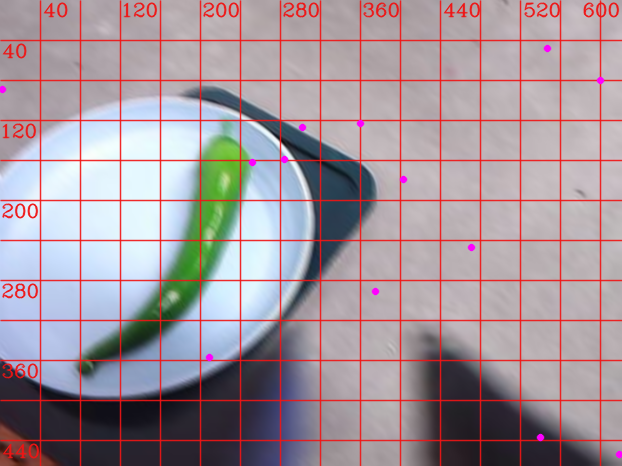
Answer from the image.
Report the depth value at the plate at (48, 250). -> 454 mm.
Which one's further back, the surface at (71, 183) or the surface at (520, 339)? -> The surface at (71, 183).
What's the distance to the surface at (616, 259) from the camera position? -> 425 mm.
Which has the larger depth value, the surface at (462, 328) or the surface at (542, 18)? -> The surface at (542, 18).
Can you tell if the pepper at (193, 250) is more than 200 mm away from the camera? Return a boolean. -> True
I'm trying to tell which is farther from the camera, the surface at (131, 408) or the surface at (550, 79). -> The surface at (550, 79).
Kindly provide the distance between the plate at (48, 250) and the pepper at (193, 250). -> 93 mm.
